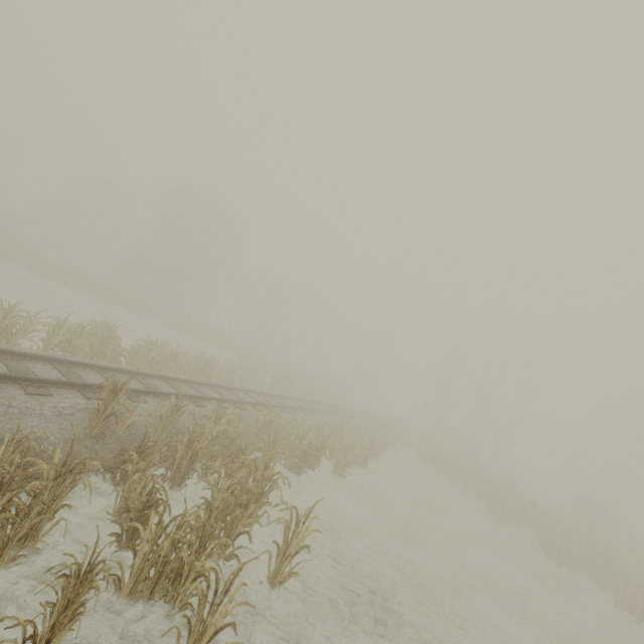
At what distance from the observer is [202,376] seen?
1678 centimetres

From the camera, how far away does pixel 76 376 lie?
342 inches

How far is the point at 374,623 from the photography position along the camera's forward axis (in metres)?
6.70

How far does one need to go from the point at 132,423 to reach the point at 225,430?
2.67 meters

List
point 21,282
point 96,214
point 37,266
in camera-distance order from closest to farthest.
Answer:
1. point 21,282
2. point 37,266
3. point 96,214

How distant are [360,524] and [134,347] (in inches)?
448

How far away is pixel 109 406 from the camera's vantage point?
22.5 ft

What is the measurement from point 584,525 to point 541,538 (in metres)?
12.5

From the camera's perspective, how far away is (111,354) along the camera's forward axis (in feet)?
41.8

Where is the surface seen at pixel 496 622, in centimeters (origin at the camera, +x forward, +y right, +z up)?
(897, 486, -837)

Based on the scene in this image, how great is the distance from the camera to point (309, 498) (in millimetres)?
11000

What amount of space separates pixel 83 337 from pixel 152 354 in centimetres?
247

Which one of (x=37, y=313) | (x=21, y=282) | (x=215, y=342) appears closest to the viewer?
(x=37, y=313)

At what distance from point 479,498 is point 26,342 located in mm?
25806

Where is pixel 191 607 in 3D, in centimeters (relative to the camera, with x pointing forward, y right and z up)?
(457, -185, -405)

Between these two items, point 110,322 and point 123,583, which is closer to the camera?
point 123,583

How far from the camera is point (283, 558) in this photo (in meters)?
5.96

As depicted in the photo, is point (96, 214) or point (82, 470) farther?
point (96, 214)

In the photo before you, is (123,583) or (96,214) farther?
(96,214)
